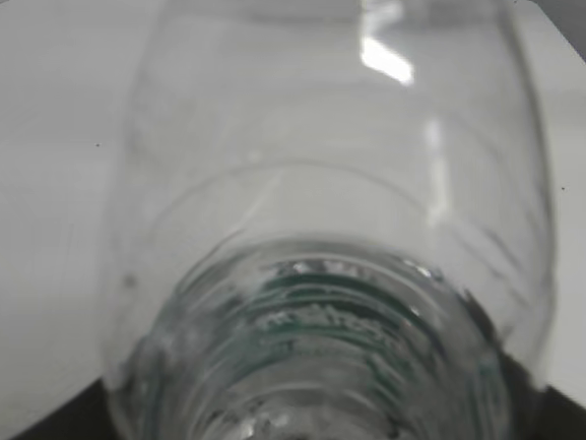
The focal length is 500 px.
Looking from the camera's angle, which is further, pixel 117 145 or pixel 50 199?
pixel 117 145

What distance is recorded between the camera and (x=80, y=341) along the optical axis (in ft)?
0.642

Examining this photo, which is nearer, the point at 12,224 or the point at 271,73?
the point at 12,224

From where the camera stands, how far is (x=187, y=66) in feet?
1.264

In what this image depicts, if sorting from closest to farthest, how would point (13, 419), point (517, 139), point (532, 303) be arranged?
point (13, 419), point (532, 303), point (517, 139)

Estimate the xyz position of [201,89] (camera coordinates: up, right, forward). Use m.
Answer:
(0.093, -0.065, 0.354)

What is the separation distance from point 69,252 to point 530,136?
26.4cm

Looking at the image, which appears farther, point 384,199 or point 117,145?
point 117,145

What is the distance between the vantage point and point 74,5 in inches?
20.78

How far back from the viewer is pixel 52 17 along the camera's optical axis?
0.497 m

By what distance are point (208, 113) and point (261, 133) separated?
4.5cm

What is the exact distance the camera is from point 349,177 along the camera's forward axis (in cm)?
26.9

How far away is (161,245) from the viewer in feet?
0.766

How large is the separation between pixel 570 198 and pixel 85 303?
234 millimetres

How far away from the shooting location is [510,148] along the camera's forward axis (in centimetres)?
29.0

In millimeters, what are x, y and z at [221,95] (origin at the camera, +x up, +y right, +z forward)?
(87, -50, 346)

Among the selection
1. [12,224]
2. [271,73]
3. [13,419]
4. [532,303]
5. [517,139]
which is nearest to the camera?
[13,419]

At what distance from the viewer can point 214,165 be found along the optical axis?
0.281m

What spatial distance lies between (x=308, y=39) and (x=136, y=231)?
25.8 cm

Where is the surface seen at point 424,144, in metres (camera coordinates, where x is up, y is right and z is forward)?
(0.044, 0.077, 0.293)

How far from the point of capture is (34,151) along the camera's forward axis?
302mm

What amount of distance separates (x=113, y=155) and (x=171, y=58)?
0.139 m

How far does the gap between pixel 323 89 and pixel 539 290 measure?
0.666 ft
